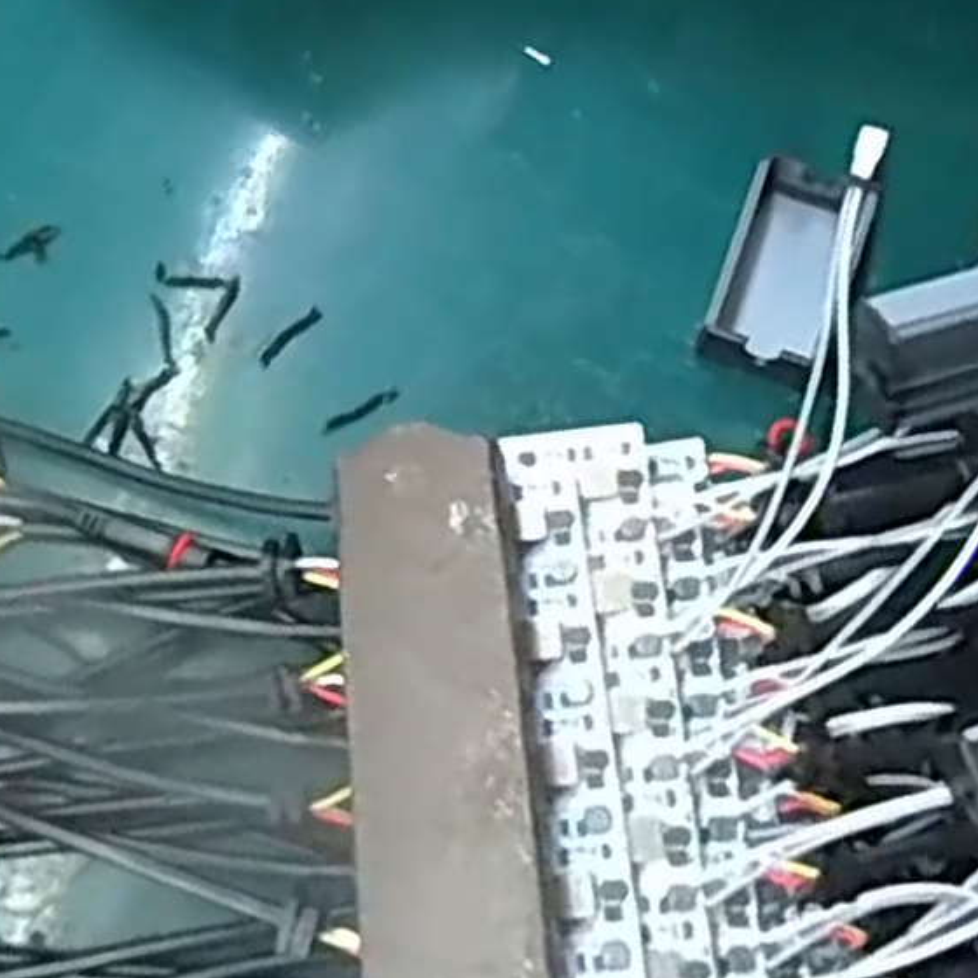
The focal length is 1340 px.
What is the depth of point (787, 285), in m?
0.320
